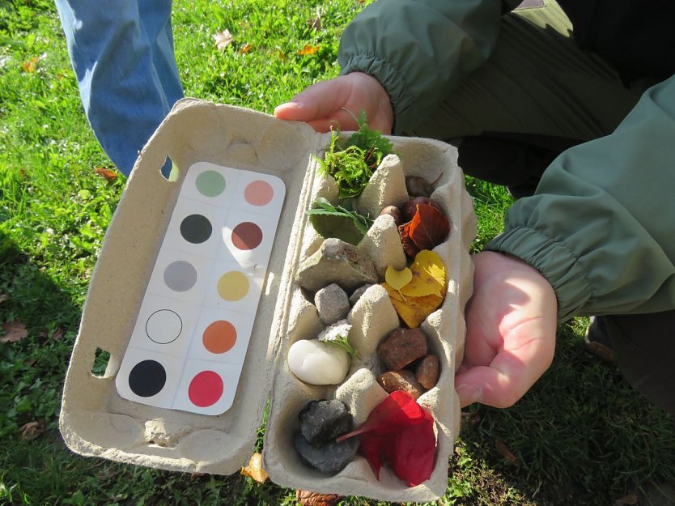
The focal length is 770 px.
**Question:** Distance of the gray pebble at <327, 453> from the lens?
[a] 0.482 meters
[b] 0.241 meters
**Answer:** a

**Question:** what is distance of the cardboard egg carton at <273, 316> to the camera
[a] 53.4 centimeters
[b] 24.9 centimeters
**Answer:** a

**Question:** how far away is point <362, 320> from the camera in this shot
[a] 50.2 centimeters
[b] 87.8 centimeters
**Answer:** a

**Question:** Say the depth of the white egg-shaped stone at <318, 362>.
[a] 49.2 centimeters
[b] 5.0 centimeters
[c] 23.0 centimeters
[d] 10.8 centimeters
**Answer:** a

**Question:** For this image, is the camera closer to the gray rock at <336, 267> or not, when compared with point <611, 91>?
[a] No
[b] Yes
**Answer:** b

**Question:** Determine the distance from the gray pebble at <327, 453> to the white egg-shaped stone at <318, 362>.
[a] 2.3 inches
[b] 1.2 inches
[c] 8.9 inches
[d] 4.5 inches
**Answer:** a

